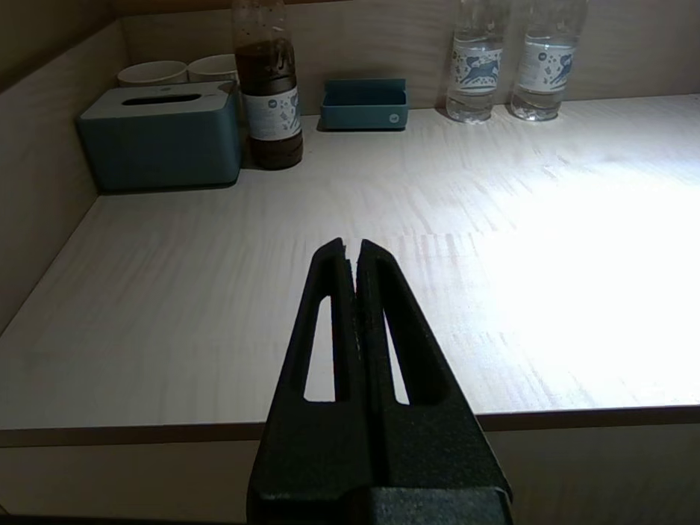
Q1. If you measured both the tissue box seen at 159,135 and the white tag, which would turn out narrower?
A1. The white tag

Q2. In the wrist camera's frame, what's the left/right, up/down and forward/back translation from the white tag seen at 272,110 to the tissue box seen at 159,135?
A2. 117 mm to the left, 33 mm down, 21 mm back

